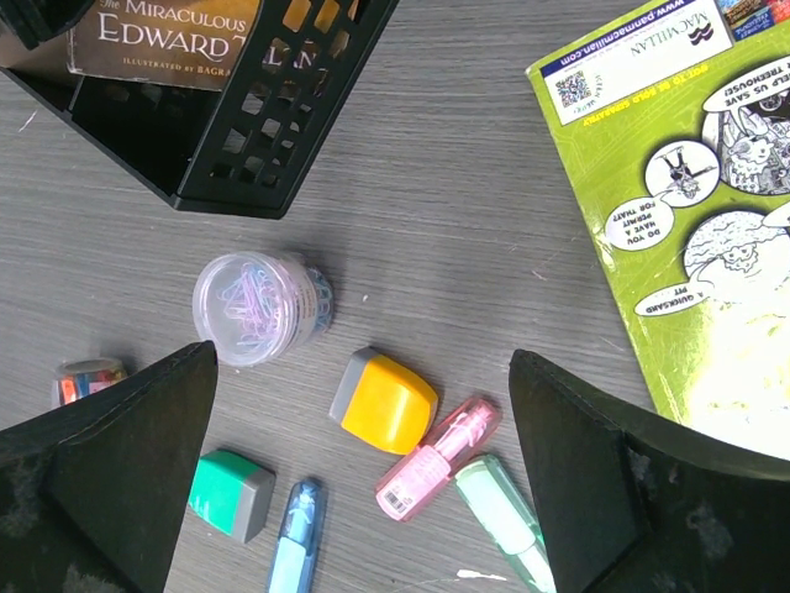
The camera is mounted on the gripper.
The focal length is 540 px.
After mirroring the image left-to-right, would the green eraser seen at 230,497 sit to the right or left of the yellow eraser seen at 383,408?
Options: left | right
right
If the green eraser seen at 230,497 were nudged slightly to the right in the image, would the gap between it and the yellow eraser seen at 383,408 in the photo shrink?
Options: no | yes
yes
